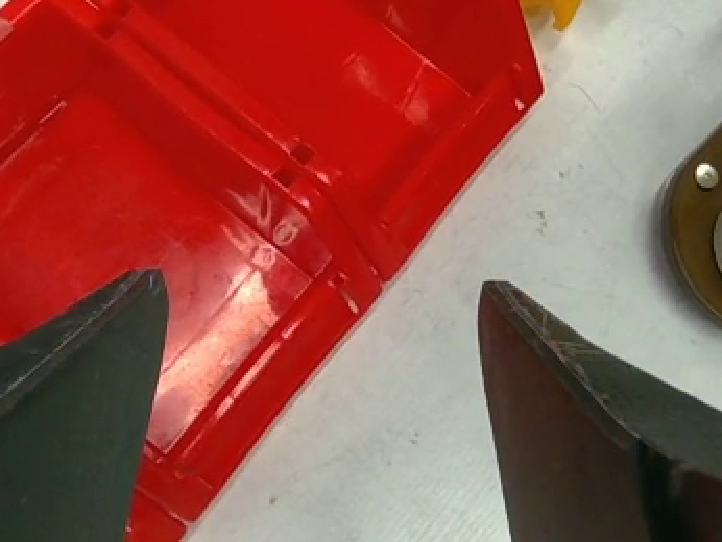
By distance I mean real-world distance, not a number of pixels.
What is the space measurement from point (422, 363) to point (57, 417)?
11.19 inches

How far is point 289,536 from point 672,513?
1.012ft

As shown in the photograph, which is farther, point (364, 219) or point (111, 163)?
point (111, 163)

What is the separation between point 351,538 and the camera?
35.6cm

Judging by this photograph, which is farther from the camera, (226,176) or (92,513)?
(226,176)

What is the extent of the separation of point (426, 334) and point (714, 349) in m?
0.14

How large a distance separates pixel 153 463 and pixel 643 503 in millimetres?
260

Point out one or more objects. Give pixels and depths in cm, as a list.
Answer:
- red bins (289,46): 39.1 cm
- tray (689,224): 37.7 cm

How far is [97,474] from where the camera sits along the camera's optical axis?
11.4 centimetres

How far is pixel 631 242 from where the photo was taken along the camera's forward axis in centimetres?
40.1

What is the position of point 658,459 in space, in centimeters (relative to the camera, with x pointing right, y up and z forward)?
(2.5, -1.6, 7.1)

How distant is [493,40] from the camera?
1.161ft

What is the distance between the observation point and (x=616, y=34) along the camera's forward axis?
0.42 metres

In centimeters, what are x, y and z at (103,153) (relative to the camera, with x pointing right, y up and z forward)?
(-11.7, 5.4, 36.7)

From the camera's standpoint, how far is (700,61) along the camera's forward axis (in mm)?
427

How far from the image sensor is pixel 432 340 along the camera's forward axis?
0.38m

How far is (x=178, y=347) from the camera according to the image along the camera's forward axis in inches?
14.04

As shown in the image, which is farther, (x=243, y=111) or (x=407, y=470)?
(x=407, y=470)
